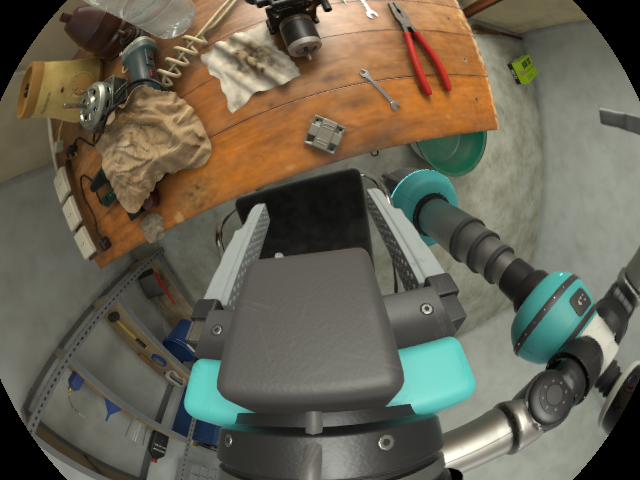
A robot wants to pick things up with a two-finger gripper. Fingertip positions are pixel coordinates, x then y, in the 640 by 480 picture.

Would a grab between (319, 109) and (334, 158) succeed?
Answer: Yes

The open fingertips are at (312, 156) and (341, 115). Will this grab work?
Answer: Yes

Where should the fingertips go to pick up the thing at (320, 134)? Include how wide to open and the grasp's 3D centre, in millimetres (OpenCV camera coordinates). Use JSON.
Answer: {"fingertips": [[302, 126], [345, 143]], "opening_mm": 79, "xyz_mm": [8, -178, 326]}

